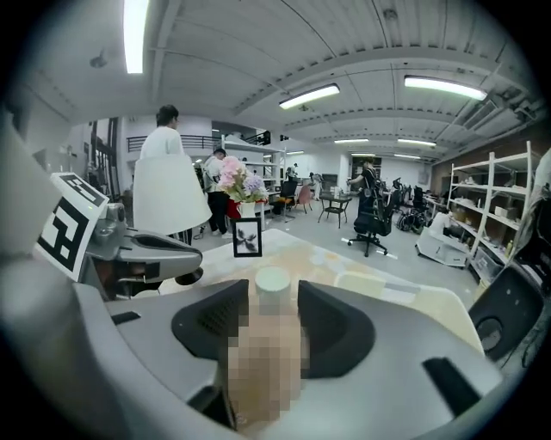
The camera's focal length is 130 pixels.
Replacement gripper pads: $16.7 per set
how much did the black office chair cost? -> can't tell from the photo
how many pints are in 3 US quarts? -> There are 6 US pints in 3 US quarts.
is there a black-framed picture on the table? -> yes, there is
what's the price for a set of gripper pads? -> A set of gripper pads costs $16.7.
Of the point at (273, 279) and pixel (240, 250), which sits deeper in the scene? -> Looks like pixel (240, 250).
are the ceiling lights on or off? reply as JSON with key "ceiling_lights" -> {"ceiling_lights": "on"}
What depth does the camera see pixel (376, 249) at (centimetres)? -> About 182.3 centimeters from the camera.
